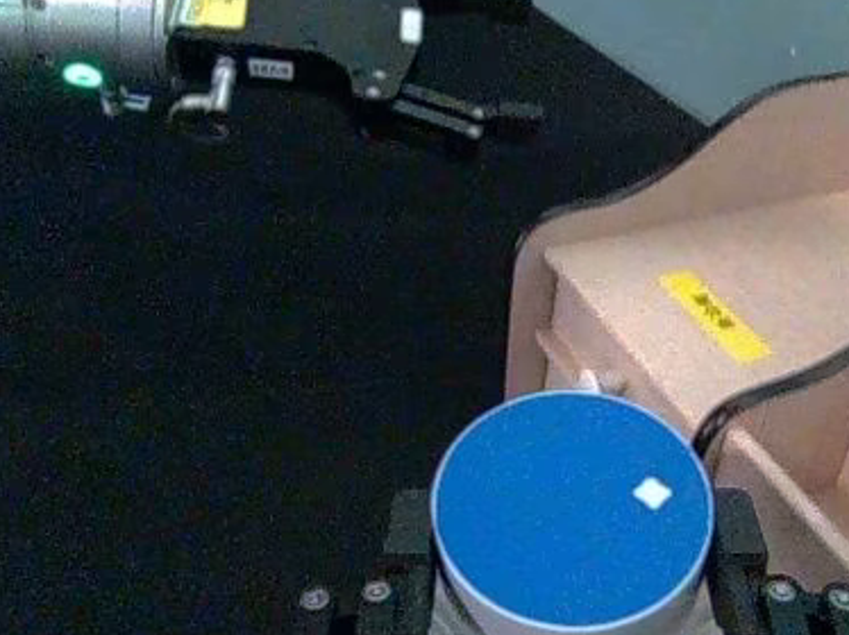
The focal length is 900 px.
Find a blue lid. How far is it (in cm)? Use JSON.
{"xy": [568, 502], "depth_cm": 15.1}
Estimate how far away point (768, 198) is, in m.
0.37
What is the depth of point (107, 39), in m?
0.34
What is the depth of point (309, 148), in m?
0.56
